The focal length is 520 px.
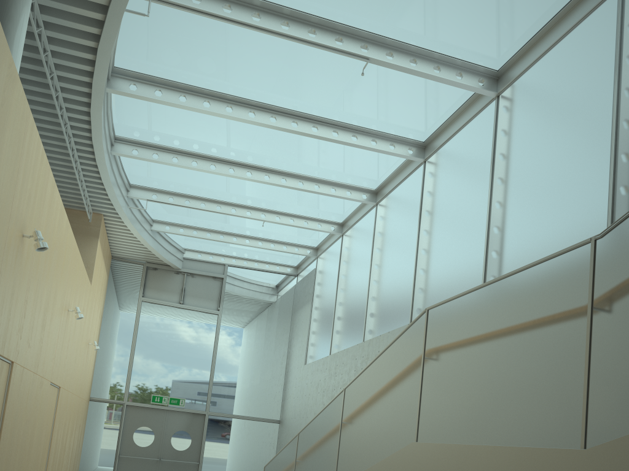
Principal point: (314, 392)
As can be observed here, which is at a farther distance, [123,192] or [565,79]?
[123,192]

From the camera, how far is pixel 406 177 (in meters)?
8.37

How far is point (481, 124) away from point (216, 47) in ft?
10.8

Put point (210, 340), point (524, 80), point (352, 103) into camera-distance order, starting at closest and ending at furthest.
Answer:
1. point (524, 80)
2. point (352, 103)
3. point (210, 340)

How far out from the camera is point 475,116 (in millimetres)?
6652

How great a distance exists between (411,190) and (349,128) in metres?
1.38

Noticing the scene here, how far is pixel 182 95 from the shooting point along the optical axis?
22.2 ft

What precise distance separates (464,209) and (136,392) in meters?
9.10

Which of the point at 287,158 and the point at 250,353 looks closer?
the point at 287,158

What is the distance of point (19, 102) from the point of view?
4114 mm

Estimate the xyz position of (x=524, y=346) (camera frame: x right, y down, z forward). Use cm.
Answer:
(114, -24, 283)

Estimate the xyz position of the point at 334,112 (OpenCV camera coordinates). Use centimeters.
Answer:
(27, -380, 710)

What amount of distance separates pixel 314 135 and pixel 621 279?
6.02 meters

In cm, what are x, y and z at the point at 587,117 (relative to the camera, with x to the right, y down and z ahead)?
(251, -252, 480)

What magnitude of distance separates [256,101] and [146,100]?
4.62 ft

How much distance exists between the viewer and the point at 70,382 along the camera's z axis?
8923 mm

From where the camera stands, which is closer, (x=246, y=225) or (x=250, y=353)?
(x=246, y=225)

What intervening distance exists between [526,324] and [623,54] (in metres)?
3.39

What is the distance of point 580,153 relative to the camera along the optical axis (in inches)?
190

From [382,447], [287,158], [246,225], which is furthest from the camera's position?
[246,225]

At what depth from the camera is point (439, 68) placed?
6.01 meters

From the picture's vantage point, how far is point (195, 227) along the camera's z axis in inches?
462

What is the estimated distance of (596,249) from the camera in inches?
96.7
